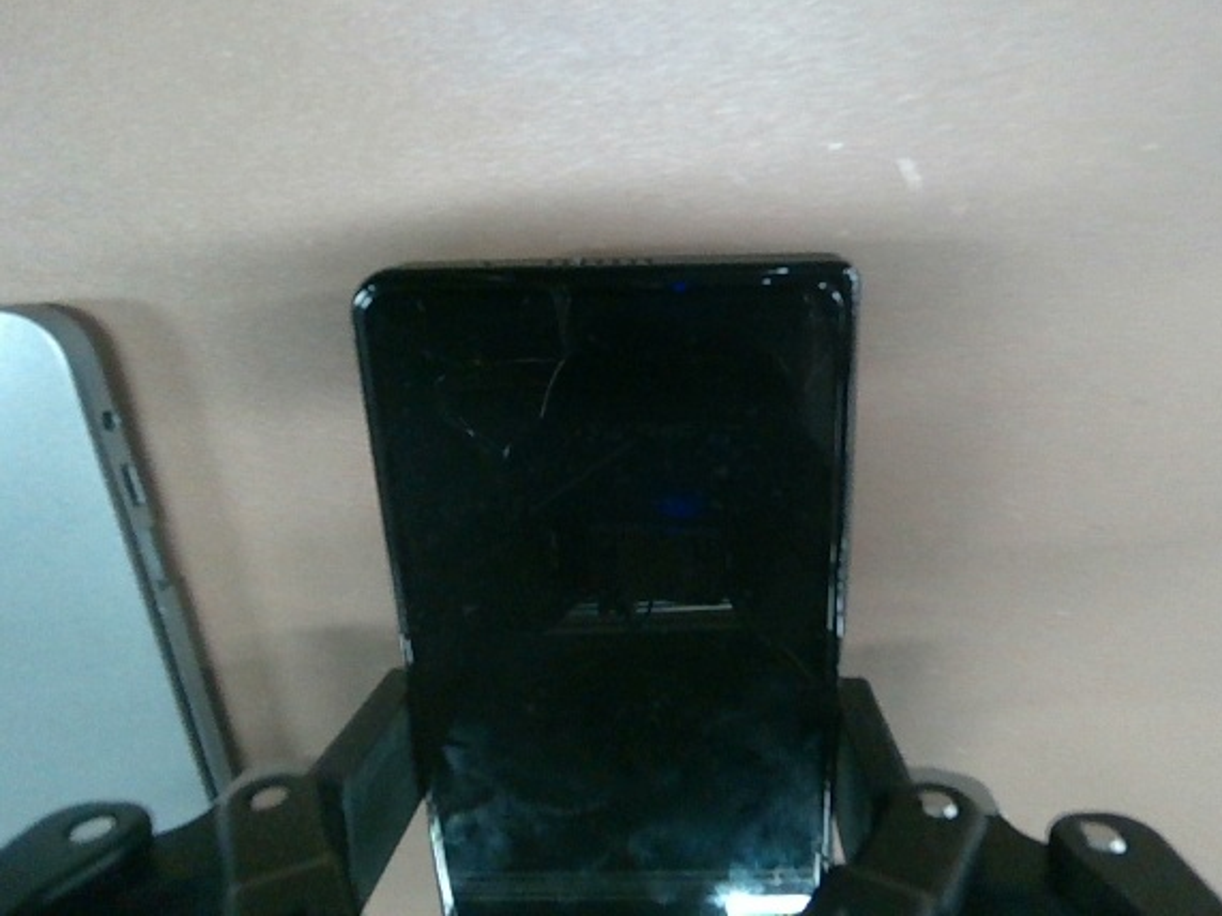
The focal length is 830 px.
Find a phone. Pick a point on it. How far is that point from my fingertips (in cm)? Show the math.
Where the fingertips would meet: pixel (635, 707), depth ≈ 16.4 cm
Phone: pixel (611, 444), depth ≈ 11.9 cm
Forward = object depth - fingertip depth = 11.9 - 16.4 = -4.5 cm
Right of the fingertips ≈ -0.1 cm
Down from the fingertips ≈ -5.4 cm
Straight-line distance = sqrt(forward^2 + right^2 + down^2) = sqrt((-4.5)^2 + (-0.1)^2 + (-5.4)^2) = 7.0 cm
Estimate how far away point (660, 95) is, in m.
0.138
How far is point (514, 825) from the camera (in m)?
0.139
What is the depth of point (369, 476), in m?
0.155
